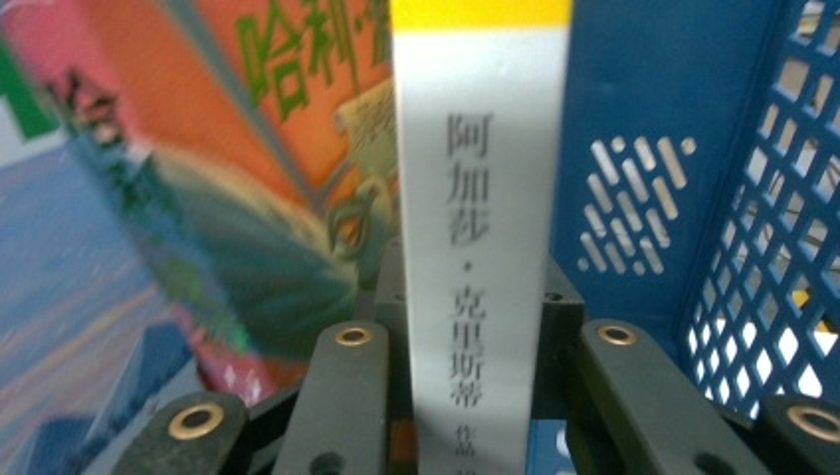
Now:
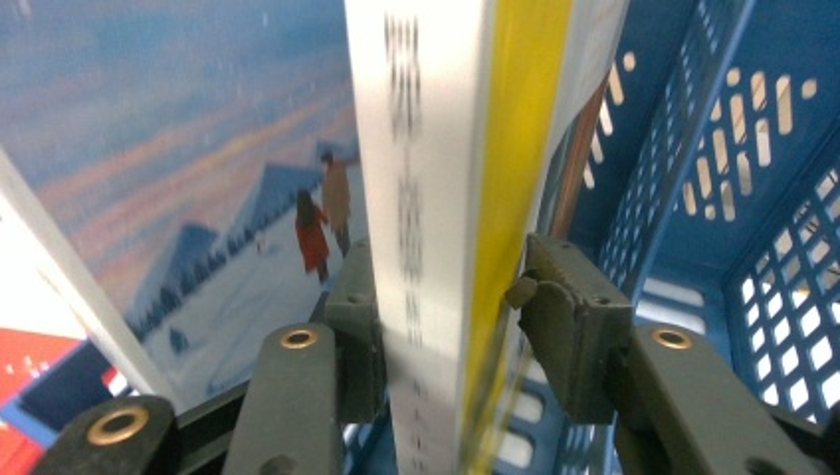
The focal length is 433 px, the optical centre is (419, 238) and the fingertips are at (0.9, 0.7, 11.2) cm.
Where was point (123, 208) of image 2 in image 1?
out of view
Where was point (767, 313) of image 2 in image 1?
[710, 367]
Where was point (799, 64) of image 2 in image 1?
[672, 125]
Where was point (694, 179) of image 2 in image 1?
[614, 239]
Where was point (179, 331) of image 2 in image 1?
out of view
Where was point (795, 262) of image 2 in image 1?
[721, 314]
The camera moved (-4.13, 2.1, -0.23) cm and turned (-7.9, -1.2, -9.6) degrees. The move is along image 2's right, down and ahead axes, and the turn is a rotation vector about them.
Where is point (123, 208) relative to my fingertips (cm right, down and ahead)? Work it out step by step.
In image 1: out of view, so can't triangulate
Estimated depth ≈ 11.7 cm
Right of the camera = (x - centre x) · depth / focal length = (123 - 419) · 11.7 / 433 = -8.0 cm
Down from the camera = (y - centre y) · depth / focal length = (208 - 238) · 11.7 / 433 = -0.8 cm
Offset = (right, down, depth) - fingertips = (-8.0, -0.8, 11.7) - (0.9, 0.7, 11.2) = (-8.9, -1.5, 0.5) cm
Between the fingers? no
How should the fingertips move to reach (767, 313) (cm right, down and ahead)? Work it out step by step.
In image 1: (710, 367)
Lens distortion: small
With the camera's turn undone = (710, 367) rotated by (7.9, 1.2, 9.6) degrees = (692, 351)
Disparity in x = 692 - 767 = -75 px
Pixels from centre = 692 - 419 = 273 px
Depth = (focal length · move right - pixels from centre · move ahead) / disparity = (433 · (-4.13) - 273 · (-0.23)) / (-75) = (-1788.29 - (-62.79)) / (-75) = -1725.5 / (-75) = 23.0 cm
Right of the camera ≈ 18.7 cm
Down from the camera ≈ 4.1 cm
Offset = (right, down, depth) - fingertips = (18.7, 4.1, 23.0) - (0.9, 0.7, 11.2) = (17.8, 3.4, 11.8) cm
Between the fingers? no
